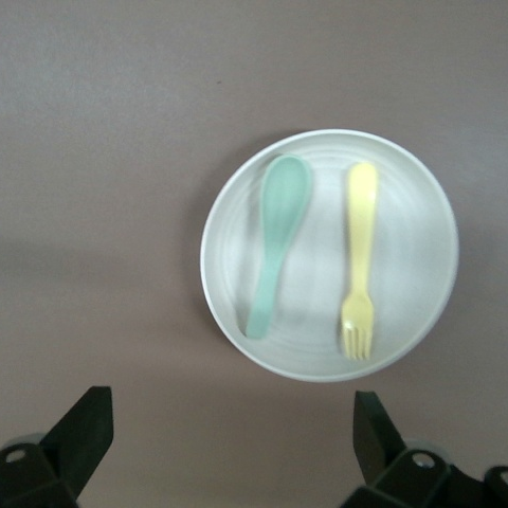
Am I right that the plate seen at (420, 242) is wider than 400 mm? no
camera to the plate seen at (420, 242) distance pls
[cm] Close to 33.8 cm.
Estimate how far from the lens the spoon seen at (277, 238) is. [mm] Roughly 322 mm.
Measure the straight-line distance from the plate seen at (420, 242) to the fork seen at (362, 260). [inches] I get 2.0 in.
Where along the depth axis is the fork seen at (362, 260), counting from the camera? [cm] Depth: 33.3 cm.
